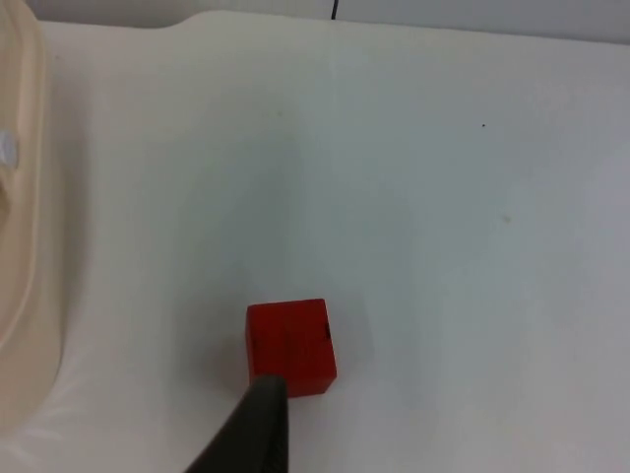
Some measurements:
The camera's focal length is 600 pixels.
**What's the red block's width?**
50 mm

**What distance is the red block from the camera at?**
357 mm

